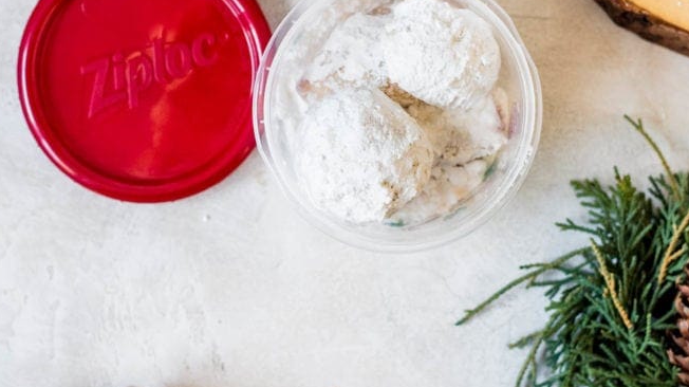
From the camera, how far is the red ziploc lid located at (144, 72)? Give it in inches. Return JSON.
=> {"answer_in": 24.8}
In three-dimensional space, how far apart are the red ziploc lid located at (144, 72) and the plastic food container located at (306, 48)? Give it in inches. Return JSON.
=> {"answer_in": 2.8}
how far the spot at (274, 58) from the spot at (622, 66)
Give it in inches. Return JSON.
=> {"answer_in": 5.7}
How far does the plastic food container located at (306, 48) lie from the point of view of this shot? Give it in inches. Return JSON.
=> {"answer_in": 24.1}
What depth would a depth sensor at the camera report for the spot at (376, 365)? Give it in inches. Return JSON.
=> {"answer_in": 25.2}
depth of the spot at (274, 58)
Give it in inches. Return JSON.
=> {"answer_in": 24.0}
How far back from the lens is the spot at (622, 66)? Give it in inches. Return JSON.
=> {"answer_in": 25.0}
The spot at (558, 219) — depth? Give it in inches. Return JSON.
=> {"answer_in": 25.2}
